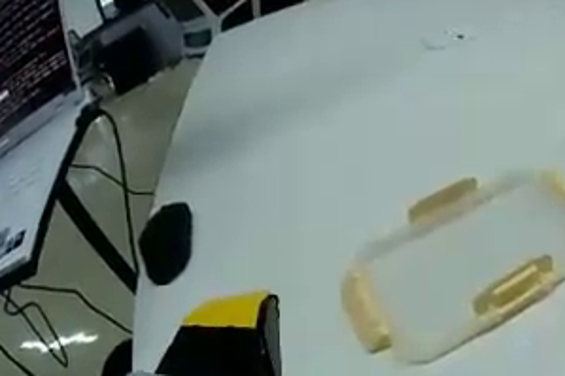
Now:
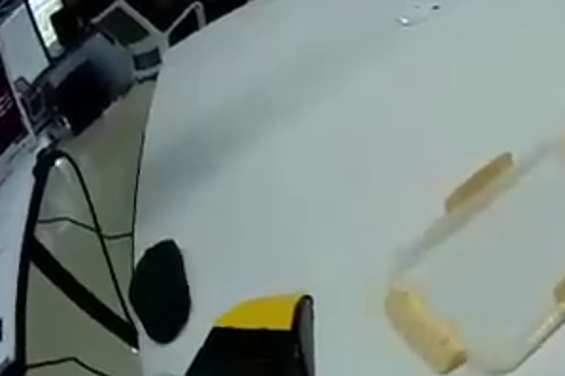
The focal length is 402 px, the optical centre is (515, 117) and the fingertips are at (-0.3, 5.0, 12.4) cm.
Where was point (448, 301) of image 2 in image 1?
[392, 294]
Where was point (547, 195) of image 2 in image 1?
[507, 221]
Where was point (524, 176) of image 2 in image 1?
[489, 201]
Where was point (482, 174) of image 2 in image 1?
[446, 193]
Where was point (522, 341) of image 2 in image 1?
[442, 340]
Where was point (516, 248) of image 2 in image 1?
[462, 262]
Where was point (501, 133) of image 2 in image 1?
[481, 160]
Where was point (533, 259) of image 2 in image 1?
[473, 274]
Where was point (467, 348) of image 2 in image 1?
[392, 335]
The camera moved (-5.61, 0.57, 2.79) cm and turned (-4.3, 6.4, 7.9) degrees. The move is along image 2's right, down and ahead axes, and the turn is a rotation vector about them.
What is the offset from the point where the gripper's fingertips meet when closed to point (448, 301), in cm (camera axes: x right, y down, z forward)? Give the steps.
Same point in image 1: (392, 294)
Lens distortion: large, but it mostly cancels out here
Without the rotation = (392, 294) rotated by (4.3, -6.4, -7.9) degrees = (370, 283)
Shift in x = 370 − 448 = -78 px
Pixels from centre = 370 − 515 = -145 px
Depth = (focal length × move right − pixels from centre × move ahead) / shift = (402 × (-5.61) − (-145) × 2.79) / (-78) = (-2255.22 − (-404.55)) / (-78) = -1850.67 / (-78) = 23.7 cm
Right of the camera ≈ -4.3 cm
Down from the camera ≈ 11.8 cm
From the fingertips = (right, down, depth) − fingertips = (-4.3, 11.8, 23.7) − (-0.3, 5.0, 12.4) = (-4.0, 6.8, 11.3) cm
Between the fingers? no
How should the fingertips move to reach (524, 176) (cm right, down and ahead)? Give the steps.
Same point in image 1: (489, 201)
Lens distortion: small
Without the rotation = (489, 201) rotated by (4.3, -6.4, -7.9) degrees = (454, 177)
Shift in x = 454 − 524 = -70 px
Pixels from centre = 454 − 515 = -61 px
Depth = (focal length × move right − pixels from centre × move ahead) / shift = (402 × (-5.61) − (-61) × 2.79) / (-70) = (-2255.22 − (-170.19)) / (-70) = -2085.03 / (-70) = 29.8 cm
Right of the camera = (x − centre x) × depth / focal length = (524 − 515) × 29.8 / 402 = 0.7 cm
Down from the camera = (y − centre y) × depth / focal length = (176 − 117) × 29.8 / 402 = 4.4 cm
From the fingertips = (right, down, depth) − fingertips = (0.7, 4.4, 29.8) − (-0.3, 5.0, 12.4) = (1.0, -0.6, 17.4) cm
Between the fingers? no
